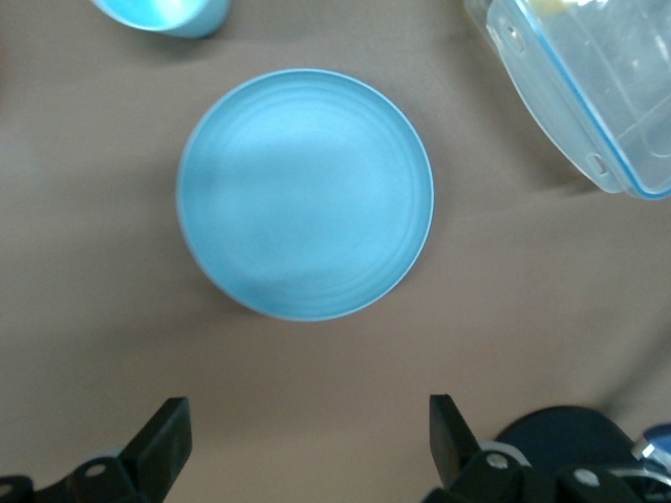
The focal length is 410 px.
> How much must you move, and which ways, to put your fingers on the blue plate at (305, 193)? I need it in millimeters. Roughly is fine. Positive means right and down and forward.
(-14, -89, 182)
